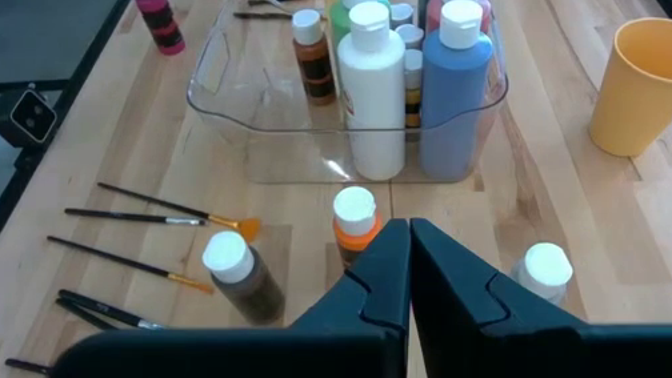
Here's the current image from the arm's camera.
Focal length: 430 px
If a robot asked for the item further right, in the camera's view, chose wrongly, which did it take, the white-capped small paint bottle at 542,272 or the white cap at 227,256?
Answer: The white cap.
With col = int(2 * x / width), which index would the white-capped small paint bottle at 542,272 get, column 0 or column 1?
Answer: Column 1.
